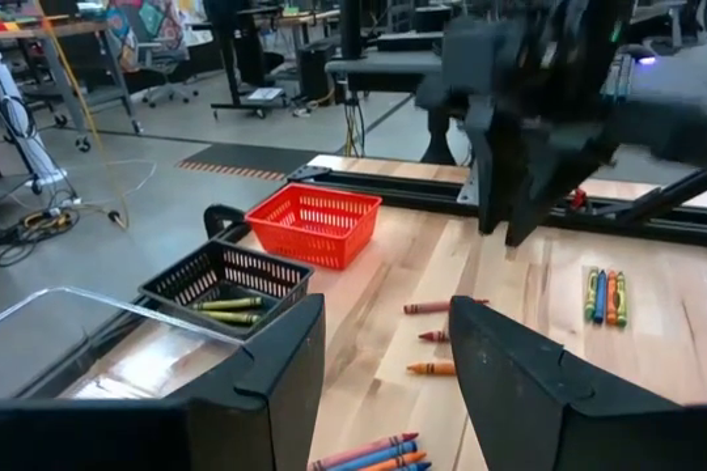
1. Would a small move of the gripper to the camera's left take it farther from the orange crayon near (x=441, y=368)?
yes
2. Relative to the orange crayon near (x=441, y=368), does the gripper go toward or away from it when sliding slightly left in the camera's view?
away from
